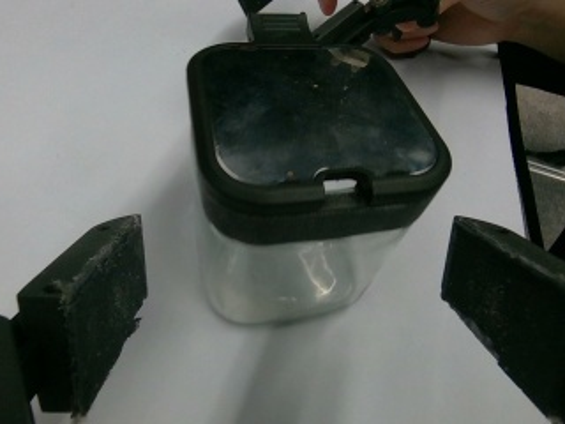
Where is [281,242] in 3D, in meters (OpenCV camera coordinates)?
(0.000, 0.009, 0.114)

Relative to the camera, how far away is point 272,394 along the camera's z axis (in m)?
0.152

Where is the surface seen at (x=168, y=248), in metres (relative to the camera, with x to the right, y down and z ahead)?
(-0.056, 0.018, 0.184)

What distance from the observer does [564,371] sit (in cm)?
6.7

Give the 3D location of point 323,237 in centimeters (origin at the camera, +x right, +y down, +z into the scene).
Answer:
(1.2, 0.8, 11.6)

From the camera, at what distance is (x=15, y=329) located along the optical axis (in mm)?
62

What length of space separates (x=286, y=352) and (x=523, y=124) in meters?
1.489

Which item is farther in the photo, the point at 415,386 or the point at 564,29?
the point at 564,29

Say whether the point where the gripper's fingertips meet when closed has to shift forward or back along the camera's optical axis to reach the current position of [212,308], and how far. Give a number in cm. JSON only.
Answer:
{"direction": "forward", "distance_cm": 5.6}

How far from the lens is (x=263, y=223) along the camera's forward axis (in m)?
0.105

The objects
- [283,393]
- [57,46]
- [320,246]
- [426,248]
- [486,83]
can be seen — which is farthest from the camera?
[486,83]

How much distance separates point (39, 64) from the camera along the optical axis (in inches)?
9.95

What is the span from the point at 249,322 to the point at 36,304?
0.111 m

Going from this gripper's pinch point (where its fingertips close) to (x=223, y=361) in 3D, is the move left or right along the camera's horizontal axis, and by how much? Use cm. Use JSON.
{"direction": "left", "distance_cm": 2.8}

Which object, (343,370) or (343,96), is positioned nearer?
(343,96)

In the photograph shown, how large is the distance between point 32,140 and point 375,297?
0.678 ft

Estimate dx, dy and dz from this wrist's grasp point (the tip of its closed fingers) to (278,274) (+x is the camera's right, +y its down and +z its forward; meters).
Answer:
(-0.005, 0.014, 0.018)

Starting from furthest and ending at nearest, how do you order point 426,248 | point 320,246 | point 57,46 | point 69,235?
point 57,46 → point 426,248 → point 69,235 → point 320,246

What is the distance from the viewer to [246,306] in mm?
153

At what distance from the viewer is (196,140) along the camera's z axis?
113mm

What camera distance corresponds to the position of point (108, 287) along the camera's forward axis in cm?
7.6

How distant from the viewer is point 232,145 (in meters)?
0.110

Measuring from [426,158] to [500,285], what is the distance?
0.157 ft

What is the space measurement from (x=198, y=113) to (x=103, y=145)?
12.7 centimetres

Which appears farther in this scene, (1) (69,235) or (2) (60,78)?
(2) (60,78)

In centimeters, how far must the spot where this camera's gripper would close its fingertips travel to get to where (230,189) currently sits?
2.5

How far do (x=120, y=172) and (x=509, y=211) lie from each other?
22.2cm
